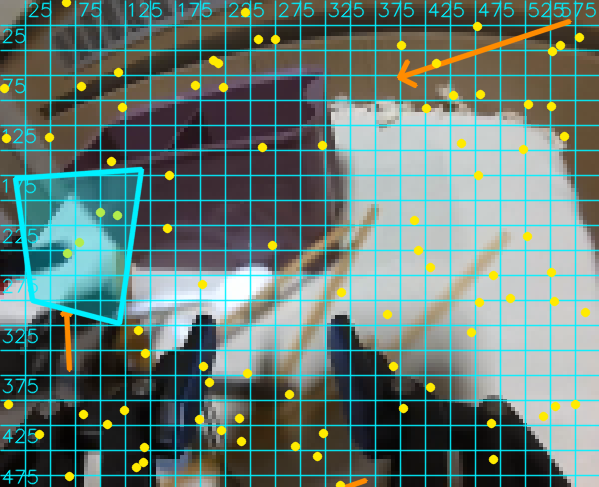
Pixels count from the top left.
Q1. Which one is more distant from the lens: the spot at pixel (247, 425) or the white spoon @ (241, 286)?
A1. the white spoon @ (241, 286)

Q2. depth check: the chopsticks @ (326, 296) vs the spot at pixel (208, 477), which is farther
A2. the chopsticks @ (326, 296)

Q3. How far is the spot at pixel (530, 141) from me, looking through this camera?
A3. 24.0 cm

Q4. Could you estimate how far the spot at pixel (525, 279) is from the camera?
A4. 17.4 cm

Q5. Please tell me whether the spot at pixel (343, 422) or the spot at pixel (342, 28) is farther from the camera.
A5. the spot at pixel (342, 28)

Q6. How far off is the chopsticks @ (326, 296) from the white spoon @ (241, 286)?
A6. 6.0 cm

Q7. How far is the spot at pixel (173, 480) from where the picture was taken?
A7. 13.7 cm

